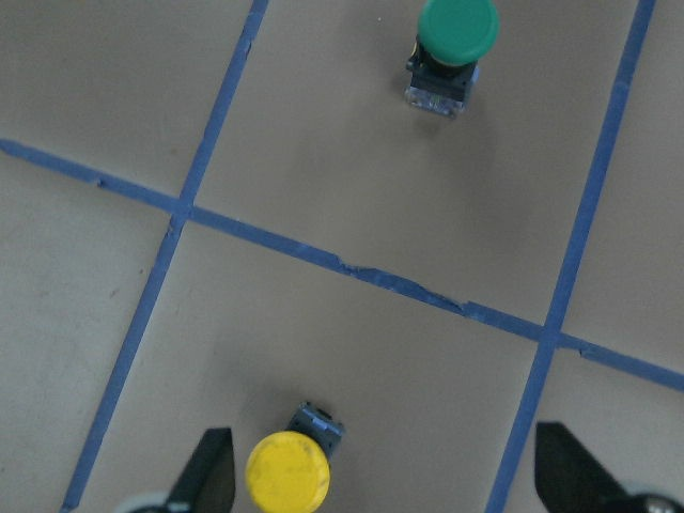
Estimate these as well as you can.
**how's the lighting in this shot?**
dim but fairly even

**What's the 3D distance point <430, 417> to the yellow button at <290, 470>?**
I'd say 0.101 m.

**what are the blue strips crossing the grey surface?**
they look like lines of blue tape laid out in a grid.

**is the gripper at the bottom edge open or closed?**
open

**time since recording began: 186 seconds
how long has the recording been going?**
186 seconds

